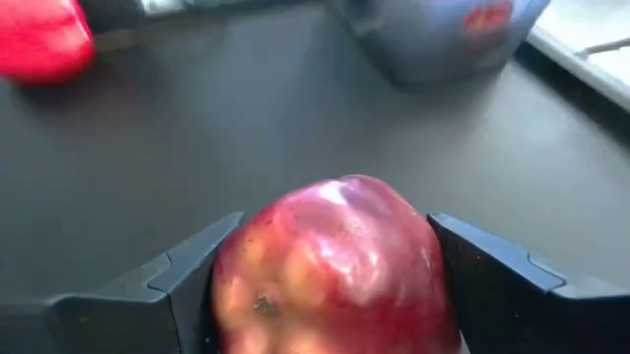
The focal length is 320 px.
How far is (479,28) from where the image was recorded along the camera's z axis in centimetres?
24.6

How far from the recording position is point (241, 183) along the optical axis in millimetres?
228

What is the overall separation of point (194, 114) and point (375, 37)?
0.557ft

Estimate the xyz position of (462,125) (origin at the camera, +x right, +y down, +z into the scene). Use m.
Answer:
(0.122, -0.043, 0.264)

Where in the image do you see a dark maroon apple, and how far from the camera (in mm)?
[335, 245], 71 mm

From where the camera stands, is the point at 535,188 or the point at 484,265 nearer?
the point at 484,265

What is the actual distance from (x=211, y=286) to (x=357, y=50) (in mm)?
307

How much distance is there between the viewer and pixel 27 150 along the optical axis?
249 mm

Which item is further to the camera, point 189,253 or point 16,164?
point 16,164

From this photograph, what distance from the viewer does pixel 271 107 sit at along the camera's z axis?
0.279 meters

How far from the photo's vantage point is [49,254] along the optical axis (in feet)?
0.636

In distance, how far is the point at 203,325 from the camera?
2.95 inches

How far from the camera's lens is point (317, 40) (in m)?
0.348

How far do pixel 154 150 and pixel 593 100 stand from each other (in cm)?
35.7

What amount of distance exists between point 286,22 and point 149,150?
226 mm

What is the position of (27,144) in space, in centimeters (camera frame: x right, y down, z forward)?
(-22.8, -2.7, 25.3)

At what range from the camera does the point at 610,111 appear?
0.826ft

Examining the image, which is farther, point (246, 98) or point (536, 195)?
point (246, 98)
